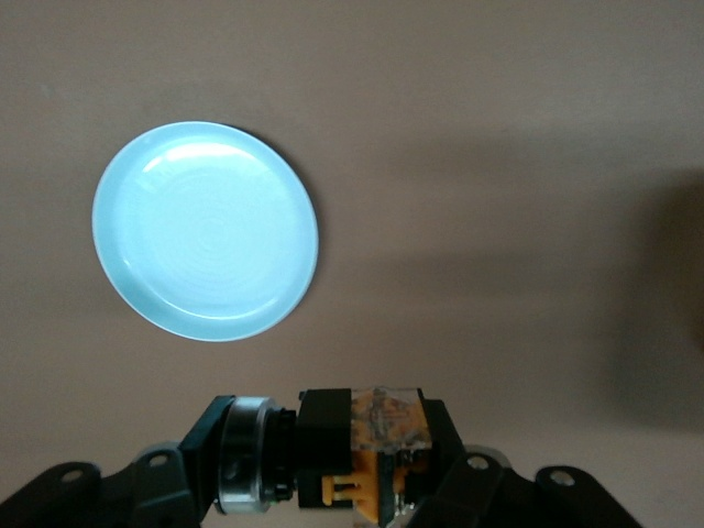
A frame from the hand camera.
**What's the minimum gripper opening that fits around the plate (mm)?**
~187 millimeters

**Find the distance between the orange switch @ column 380, row 424 and the plate @ column 206, row 230. Give it in mm.**
~278 millimeters

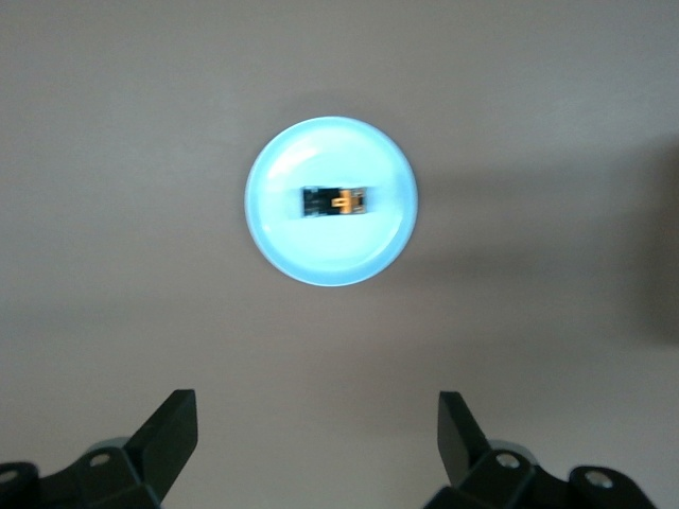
**Find the distance between the switch @ column 336, row 203 and the plate @ column 279, row 242. Give it in mm.**
~87 millimeters

